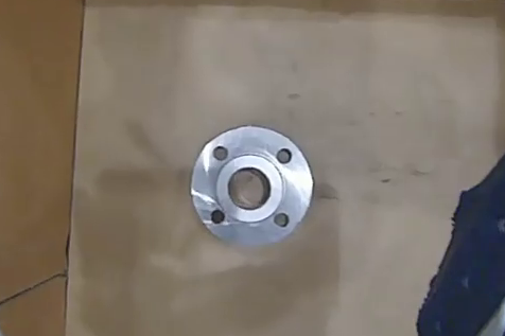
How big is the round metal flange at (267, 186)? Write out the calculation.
Physical span ≈ 5.7 cm
Endpoints: (191, 186), (312, 186)
Span in the image = 312 - 191 = 121 px
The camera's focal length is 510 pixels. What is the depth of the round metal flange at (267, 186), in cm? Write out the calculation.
Distance from the camera = focal length * physical span / span in the image = 510 * 5.7 / 121 = 24.0 cm
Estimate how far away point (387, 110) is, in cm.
23.4
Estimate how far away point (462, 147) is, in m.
0.228
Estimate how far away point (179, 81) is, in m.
0.248
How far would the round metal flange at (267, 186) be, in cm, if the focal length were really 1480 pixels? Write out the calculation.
Distance from the camera = focal length * physical span / span in the image = 1480 * 5.7 / 121 = 69.7 cm
